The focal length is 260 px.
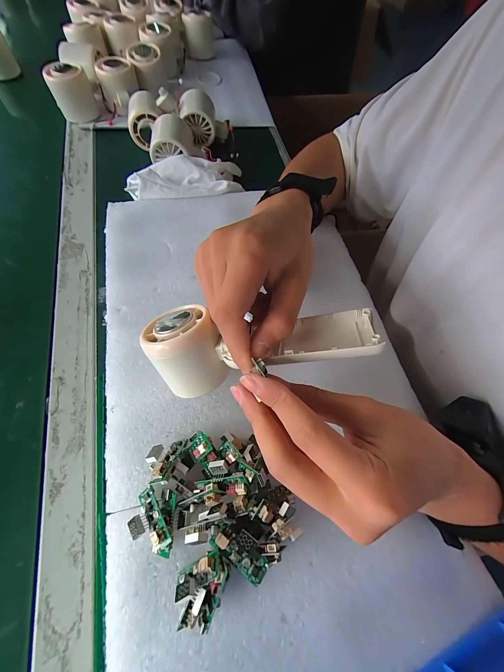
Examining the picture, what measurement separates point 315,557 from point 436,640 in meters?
0.093

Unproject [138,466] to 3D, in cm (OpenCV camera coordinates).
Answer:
(-8.7, 10.0, 20.0)

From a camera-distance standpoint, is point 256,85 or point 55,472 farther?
point 256,85

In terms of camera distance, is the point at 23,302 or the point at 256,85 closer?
the point at 23,302

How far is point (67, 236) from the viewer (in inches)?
12.75

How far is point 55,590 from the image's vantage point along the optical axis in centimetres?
19.2

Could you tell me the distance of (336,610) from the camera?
7.02 inches

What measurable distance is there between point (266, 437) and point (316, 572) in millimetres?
123

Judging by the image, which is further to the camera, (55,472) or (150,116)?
(150,116)

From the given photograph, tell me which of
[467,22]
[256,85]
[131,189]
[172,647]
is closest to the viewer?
[172,647]

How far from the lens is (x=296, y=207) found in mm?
209

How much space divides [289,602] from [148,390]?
0.182 m

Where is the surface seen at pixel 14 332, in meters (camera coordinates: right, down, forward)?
(-0.246, -0.003, 0.271)

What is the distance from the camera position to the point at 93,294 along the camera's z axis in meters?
0.296

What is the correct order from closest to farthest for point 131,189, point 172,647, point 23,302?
point 172,647
point 23,302
point 131,189

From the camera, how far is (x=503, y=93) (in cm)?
17.7

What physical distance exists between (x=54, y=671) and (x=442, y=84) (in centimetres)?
50.8

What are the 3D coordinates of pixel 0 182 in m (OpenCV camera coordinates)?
(-0.351, -0.214, 0.366)

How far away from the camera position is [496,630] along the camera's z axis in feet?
0.597

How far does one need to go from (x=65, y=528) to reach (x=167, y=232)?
296 mm

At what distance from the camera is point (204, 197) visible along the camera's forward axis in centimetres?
34.3

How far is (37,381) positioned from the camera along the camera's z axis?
0.256m

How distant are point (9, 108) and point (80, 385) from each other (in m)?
0.605
